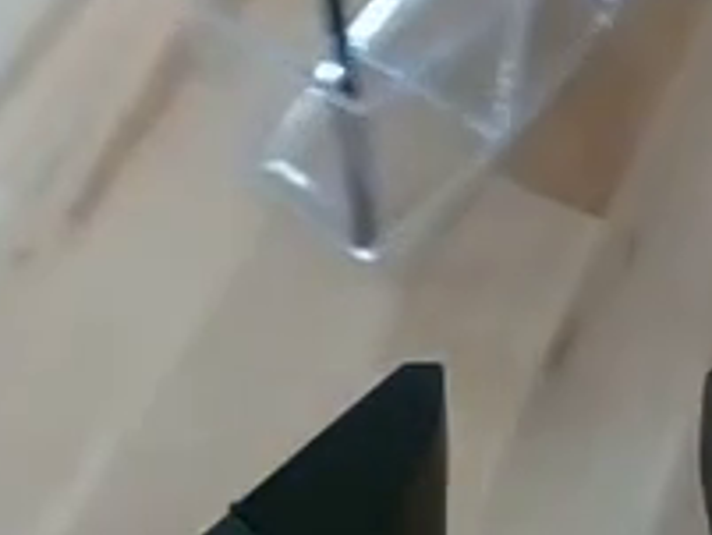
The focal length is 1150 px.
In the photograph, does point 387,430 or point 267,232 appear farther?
point 267,232

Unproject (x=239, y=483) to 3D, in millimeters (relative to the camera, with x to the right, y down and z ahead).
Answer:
(-29, 55, 303)

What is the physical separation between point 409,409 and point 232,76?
0.281 meters

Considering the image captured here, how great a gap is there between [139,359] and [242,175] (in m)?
0.063

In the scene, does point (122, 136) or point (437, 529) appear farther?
point (122, 136)

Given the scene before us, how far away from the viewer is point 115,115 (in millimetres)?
357

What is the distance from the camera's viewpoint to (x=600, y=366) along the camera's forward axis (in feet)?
1.026

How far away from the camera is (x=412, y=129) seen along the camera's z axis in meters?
0.350

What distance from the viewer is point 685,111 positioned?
35.0 centimetres

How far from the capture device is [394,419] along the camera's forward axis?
0.092 metres

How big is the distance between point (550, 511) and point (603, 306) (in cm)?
6.1

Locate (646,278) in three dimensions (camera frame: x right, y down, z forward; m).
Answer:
(0.084, 0.003, 0.324)

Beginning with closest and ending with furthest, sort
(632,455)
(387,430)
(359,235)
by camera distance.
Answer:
1. (387,430)
2. (632,455)
3. (359,235)

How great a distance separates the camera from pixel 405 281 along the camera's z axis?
1.072ft

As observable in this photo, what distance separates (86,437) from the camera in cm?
31.0

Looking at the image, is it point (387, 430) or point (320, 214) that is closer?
point (387, 430)

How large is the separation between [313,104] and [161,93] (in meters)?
0.047

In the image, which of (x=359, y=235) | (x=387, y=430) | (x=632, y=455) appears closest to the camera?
(x=387, y=430)

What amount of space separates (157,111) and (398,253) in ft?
0.289

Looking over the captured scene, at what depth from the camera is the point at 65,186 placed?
0.346 m

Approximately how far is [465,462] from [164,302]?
0.095 metres

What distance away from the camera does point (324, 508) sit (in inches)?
2.97

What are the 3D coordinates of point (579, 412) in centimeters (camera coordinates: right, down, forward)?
(6.1, 3.9, 30.7)
